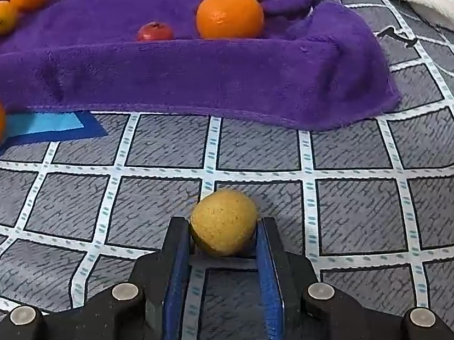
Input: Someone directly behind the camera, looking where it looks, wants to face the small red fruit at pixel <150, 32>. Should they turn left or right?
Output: left
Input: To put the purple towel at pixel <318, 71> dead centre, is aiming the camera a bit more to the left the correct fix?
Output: no
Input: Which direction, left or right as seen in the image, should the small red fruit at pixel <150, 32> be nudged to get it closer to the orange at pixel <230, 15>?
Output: right
